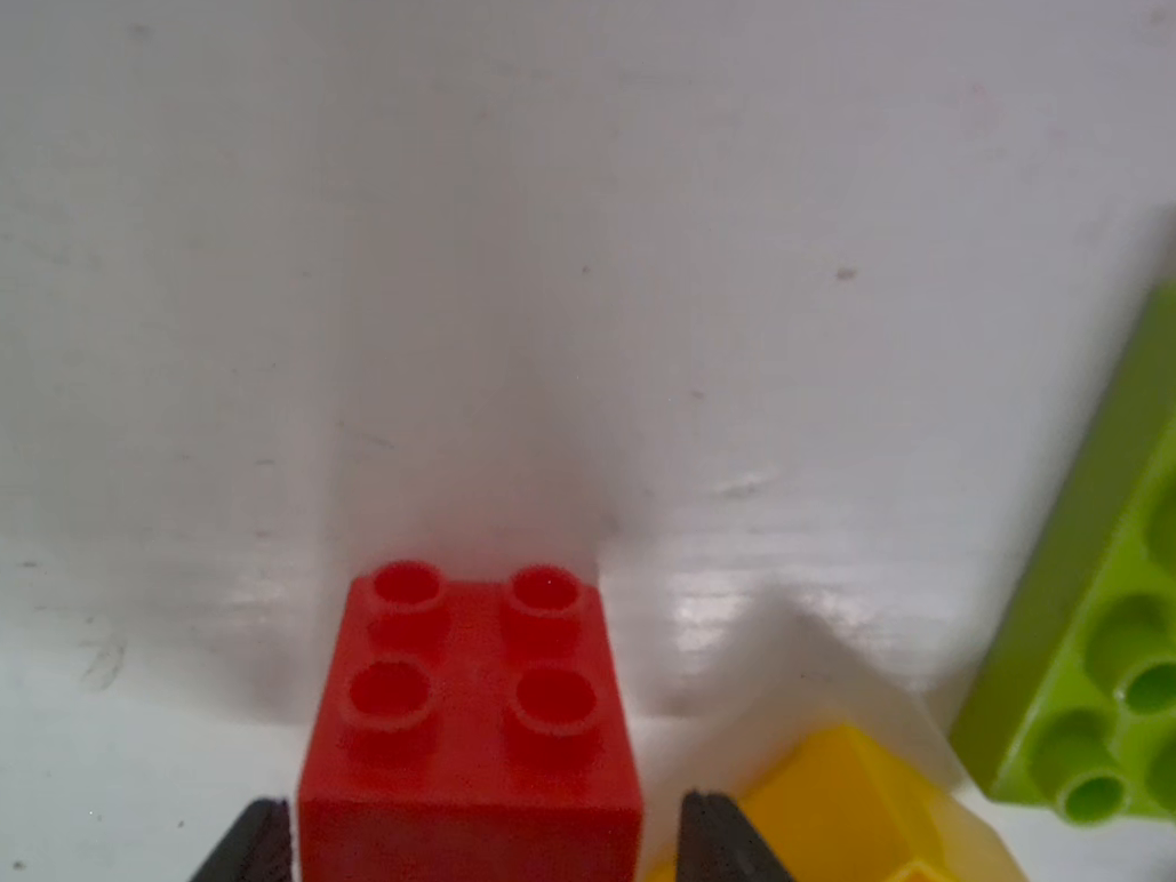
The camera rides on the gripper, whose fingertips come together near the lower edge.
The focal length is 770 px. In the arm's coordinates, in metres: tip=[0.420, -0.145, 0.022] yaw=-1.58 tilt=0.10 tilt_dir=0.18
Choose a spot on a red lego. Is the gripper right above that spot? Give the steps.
Red lego: at (466, 748)
Where the gripper would land: (487, 849)
Gap right in the image ≈ -0.002 m
Gap up in the image ≈ 0.026 m
Image right, in the arm's axes = (cos(yaw), sin(yaw)) = (cos(-1.58), sin(-1.58)) = (-0.009, -1.000)
Image up, in the arm's axes = (-sin(yaw), cos(yaw)) = (1.000, -0.009)
Move = gap right · image right + gap up · image up = -0.002 · (-0.009, -1.000) + 0.026 · (1.000, -0.009) = (0.026, 0.002) m
New position = tip + move = (0.420, -0.145) + (0.026, 0.002) = (0.446, -0.143) m
Length of the move = √(0.026² + 0.002²) = 0.026 m
Lined up (within 0.02 m)? 0.026 ≥ 0.02, so no
